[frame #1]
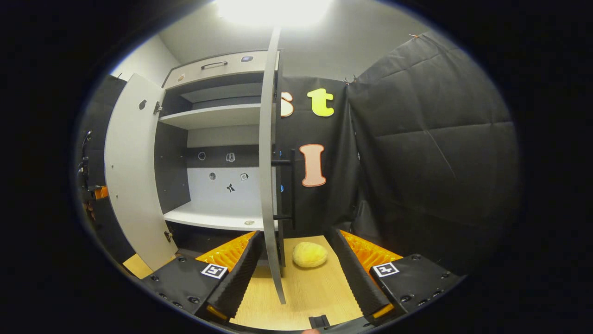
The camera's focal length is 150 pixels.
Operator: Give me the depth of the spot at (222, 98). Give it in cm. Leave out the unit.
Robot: 59.1
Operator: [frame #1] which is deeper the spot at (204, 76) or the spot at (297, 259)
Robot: spot at (297, 259)
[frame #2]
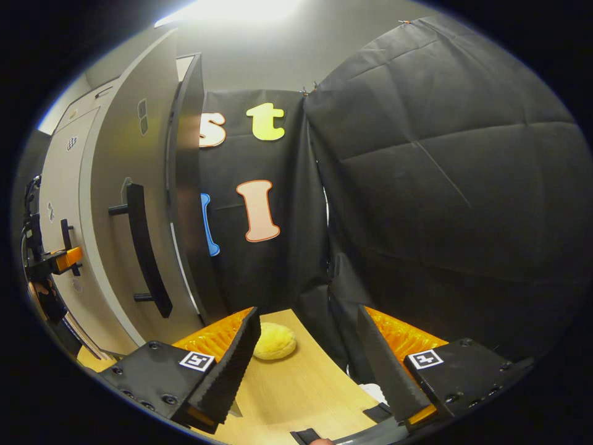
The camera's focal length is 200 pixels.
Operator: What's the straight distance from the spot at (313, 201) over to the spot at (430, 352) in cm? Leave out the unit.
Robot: 81.3
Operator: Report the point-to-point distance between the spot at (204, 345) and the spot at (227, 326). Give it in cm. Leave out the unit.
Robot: 2.3
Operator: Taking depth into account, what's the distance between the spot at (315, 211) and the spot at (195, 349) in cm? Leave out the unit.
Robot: 80.5
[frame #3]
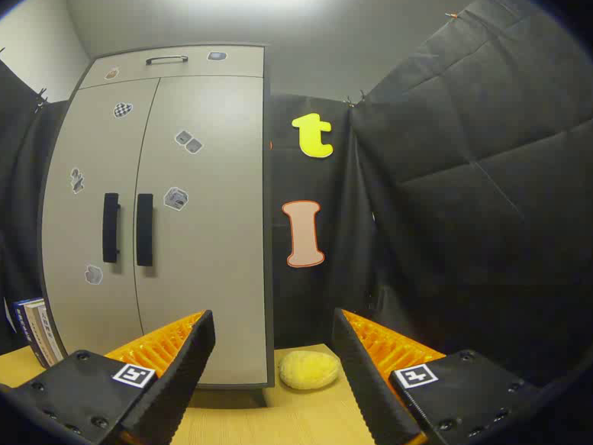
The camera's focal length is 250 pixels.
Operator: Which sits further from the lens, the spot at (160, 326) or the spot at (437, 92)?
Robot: spot at (437, 92)
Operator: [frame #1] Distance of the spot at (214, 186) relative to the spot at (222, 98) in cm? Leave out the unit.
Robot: 50.2
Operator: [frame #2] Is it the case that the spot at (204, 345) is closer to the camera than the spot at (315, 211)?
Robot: Yes.
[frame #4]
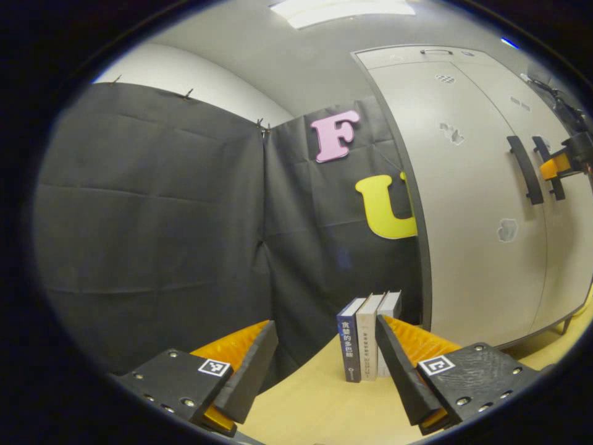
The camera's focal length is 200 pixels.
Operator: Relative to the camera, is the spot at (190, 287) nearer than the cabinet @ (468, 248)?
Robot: No.
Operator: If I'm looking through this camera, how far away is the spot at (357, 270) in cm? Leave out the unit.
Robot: 84.8
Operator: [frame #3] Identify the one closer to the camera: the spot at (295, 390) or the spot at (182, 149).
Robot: spot at (182, 149)
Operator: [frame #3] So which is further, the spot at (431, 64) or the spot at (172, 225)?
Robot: spot at (431, 64)
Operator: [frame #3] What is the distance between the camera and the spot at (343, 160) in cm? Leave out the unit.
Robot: 108.4
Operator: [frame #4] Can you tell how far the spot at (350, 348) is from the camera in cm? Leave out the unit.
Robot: 38.5
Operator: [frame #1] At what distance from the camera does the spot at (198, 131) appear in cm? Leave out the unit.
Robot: 59.5
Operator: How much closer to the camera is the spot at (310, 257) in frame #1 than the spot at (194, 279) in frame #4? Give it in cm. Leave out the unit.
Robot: 15.9
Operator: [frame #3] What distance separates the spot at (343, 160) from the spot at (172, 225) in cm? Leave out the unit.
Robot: 87.8
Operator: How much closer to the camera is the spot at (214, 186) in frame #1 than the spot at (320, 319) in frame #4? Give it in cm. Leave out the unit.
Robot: 28.4
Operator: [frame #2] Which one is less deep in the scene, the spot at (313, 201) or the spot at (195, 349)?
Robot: spot at (195, 349)
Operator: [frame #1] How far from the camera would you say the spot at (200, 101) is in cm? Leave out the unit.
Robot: 55.6
